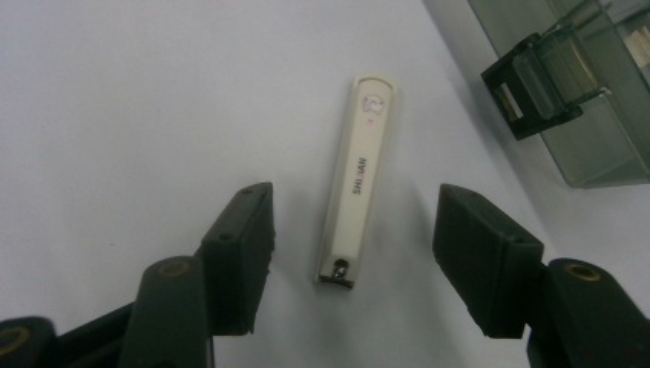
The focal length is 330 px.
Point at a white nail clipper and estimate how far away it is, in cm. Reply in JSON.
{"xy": [373, 89], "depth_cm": 11.4}
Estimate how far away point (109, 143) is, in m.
0.112
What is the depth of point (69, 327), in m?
0.106
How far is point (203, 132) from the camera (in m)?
0.114
